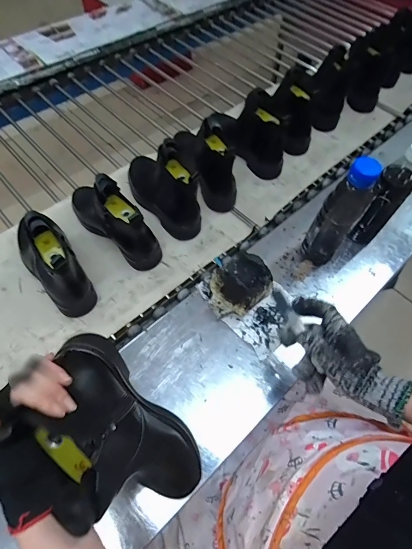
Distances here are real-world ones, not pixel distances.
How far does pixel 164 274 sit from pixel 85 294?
15.2 cm

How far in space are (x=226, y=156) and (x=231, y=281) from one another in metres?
0.26

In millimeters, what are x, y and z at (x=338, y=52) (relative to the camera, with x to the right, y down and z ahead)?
(343, -573, 855)

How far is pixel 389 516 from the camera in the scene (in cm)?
21.5

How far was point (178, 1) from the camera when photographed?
1217 millimetres

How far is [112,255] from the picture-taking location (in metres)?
0.68

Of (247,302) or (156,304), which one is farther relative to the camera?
(156,304)

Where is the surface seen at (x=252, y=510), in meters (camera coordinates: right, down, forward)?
(0.051, 0.258, 0.363)

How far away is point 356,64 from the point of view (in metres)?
0.84

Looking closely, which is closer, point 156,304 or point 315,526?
point 315,526

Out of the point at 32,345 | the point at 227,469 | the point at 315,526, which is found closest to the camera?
the point at 315,526

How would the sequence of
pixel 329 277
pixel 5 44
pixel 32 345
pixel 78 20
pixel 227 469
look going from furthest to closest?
pixel 78 20 → pixel 5 44 → pixel 329 277 → pixel 32 345 → pixel 227 469

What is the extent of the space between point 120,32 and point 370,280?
43.40 inches

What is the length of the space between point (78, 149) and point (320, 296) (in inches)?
26.86

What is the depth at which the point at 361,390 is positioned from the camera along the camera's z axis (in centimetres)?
38.9

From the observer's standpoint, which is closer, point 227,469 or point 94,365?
point 94,365

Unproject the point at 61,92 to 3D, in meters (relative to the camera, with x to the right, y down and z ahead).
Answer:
(-0.415, -0.523, 0.951)

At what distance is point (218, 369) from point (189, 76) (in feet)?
3.00

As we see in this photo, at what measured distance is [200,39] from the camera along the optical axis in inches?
45.66

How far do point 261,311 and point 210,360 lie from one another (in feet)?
0.41

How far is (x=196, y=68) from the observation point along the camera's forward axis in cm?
105.0

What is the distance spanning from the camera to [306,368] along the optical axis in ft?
1.44

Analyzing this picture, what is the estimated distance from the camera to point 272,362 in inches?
21.45
